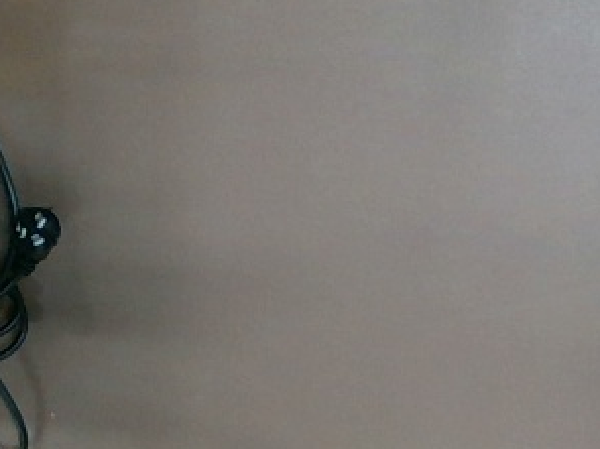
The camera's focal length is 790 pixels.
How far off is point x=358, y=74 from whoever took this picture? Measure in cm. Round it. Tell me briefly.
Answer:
The scene depth at point x=358, y=74 is 59 cm.
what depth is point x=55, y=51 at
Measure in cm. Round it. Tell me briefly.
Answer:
The distance from the camera to point x=55, y=51 is 60 cm.
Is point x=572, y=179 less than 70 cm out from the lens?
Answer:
Yes
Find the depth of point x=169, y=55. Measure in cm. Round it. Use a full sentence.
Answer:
In this image, the depth of point x=169, y=55 is roughly 60 cm.
